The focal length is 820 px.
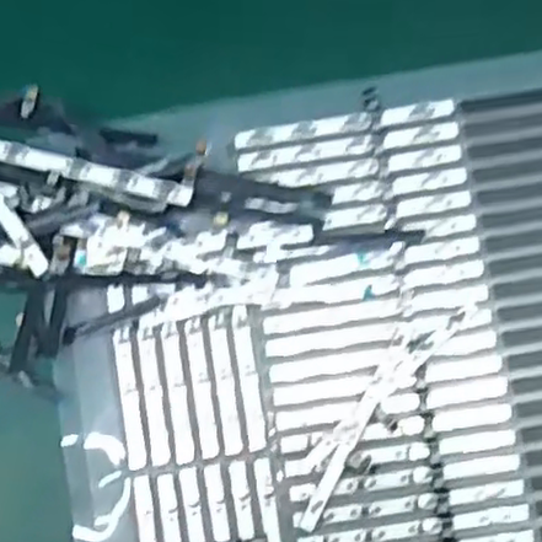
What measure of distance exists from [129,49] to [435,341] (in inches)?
4.69

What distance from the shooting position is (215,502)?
0.683 feet

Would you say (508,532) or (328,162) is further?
(328,162)

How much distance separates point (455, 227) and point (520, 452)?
6.2cm

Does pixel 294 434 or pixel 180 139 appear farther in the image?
pixel 180 139

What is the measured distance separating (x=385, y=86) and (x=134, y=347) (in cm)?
9.9

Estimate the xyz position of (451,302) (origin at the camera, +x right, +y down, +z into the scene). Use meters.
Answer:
(0.048, 0.009, 0.219)

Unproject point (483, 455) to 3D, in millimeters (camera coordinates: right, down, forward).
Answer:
(55, 48, 209)

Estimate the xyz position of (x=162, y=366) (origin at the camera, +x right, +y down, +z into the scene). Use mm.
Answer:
(-29, 26, 217)

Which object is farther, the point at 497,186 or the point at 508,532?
the point at 497,186

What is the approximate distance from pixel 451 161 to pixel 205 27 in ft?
0.267

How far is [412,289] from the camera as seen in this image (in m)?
0.221

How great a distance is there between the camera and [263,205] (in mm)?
229

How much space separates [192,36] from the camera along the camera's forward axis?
9.80 inches

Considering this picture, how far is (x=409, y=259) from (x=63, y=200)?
3.73 inches

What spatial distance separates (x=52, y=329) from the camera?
0.220 metres

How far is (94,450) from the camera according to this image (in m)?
0.212

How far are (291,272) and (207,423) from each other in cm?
4.6

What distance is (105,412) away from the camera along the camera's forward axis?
0.215 metres

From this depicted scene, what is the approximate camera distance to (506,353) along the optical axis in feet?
0.713

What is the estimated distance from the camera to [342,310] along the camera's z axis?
0.220 metres
